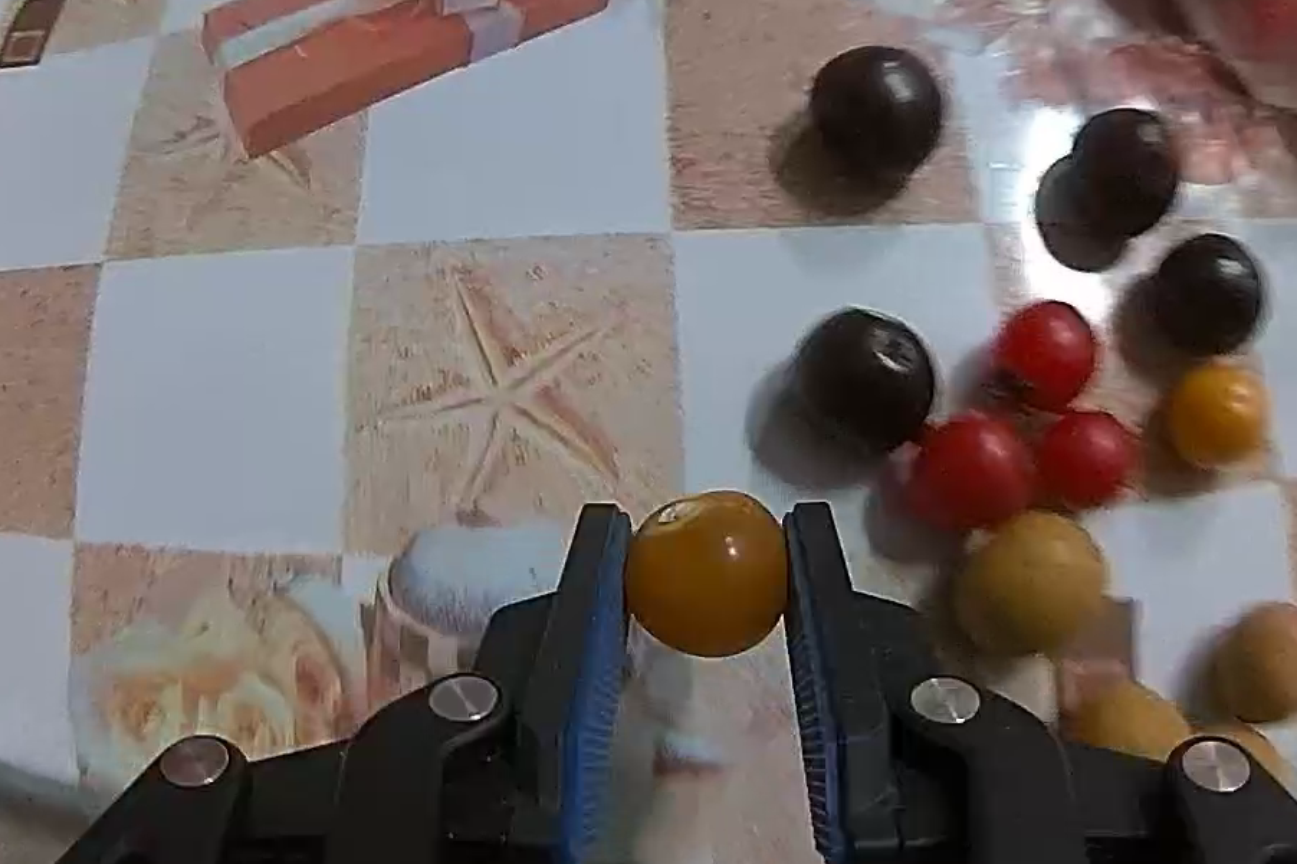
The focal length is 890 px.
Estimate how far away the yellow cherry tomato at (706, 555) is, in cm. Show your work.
Real size ≈ 2.2 cm
Endpoints: (706, 492), (706, 659)
Size in pixels = 659 - 492 = 167 px
Distance = focal length · real size / size in pixels = 890 · 2.2 / 167 = 11.7 cm
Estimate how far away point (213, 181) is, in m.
0.18
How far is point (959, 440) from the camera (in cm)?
15.0
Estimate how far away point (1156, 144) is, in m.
0.17
